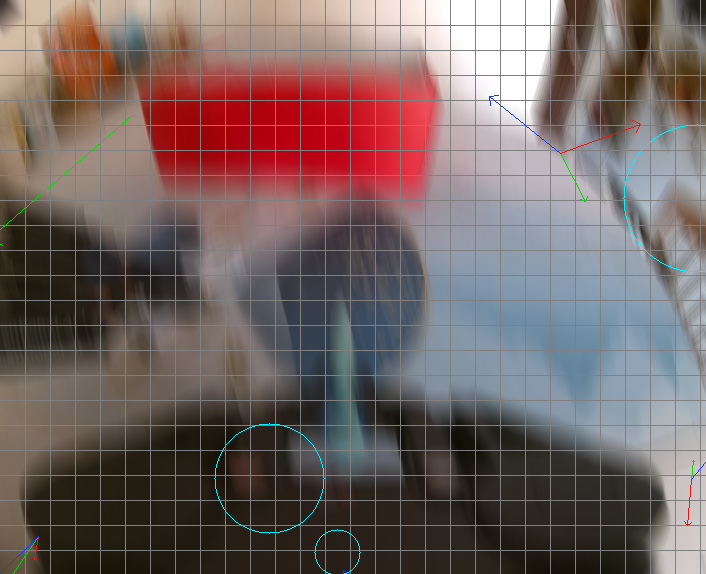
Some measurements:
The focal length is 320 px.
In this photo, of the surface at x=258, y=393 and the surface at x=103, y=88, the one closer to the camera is the surface at x=258, y=393.
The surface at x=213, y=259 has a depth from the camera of 16.1 centimeters.
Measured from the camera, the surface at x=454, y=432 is 8.2 centimeters away.
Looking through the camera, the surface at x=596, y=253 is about 25.9 centimeters away.
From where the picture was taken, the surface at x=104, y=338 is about 9.0 centimeters away.
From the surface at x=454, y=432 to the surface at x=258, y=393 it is 11.6 centimeters.
